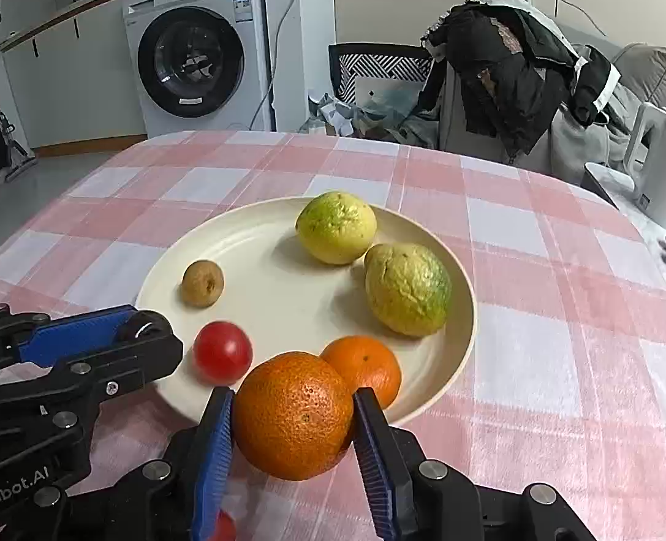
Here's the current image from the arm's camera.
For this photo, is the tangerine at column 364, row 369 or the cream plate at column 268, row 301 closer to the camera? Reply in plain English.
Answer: The tangerine at column 364, row 369 and the cream plate at column 268, row 301 differ in depth, and the closer of them is the tangerine.
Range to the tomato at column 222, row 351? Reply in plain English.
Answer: The tomato at column 222, row 351 appears at a camera distance of 6.7 inches.
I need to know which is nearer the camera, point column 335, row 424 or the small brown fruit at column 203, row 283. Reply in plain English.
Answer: Depth-wise, of point column 335, row 424 and the small brown fruit at column 203, row 283, the nearer is point column 335, row 424.
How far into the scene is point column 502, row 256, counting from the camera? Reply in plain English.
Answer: Relative to the camera, point column 502, row 256 sits at a depth of 11.0 inches.
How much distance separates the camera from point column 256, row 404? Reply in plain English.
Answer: Point column 256, row 404 has a depth from the camera of 4.0 inches.
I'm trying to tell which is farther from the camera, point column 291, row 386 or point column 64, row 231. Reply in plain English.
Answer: Out of point column 291, row 386 and point column 64, row 231, the one further from the camera is point column 64, row 231.
